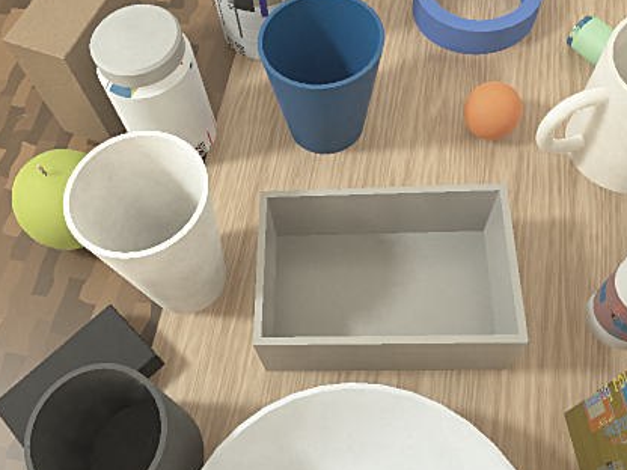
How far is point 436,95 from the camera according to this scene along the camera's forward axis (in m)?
0.49

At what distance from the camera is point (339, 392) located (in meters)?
0.34

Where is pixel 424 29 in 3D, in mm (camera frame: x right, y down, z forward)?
(88, -163, 515)

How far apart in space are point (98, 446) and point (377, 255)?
0.22m

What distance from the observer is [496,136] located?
450mm

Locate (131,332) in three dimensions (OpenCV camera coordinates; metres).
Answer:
(-0.115, 0.062, 0.394)

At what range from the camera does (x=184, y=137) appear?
44.4 cm

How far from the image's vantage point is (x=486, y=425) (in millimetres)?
376

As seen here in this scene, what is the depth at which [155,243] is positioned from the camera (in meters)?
0.43

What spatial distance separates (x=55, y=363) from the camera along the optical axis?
387 millimetres

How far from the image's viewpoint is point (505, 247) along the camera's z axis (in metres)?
0.37

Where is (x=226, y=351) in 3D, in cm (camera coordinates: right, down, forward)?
(-5.7, 7.6, 40.7)

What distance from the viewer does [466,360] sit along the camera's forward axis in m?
0.37
